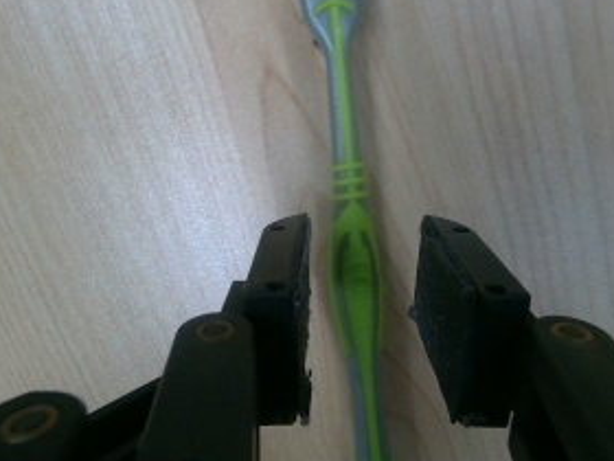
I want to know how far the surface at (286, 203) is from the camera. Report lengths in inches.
4.9 inches
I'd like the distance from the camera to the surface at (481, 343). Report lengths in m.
0.074 metres
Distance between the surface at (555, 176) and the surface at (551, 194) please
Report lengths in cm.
0.5 centimetres
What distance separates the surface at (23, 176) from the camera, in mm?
126 millimetres
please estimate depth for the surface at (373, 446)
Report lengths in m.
0.126 metres
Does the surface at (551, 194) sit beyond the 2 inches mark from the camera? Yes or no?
yes
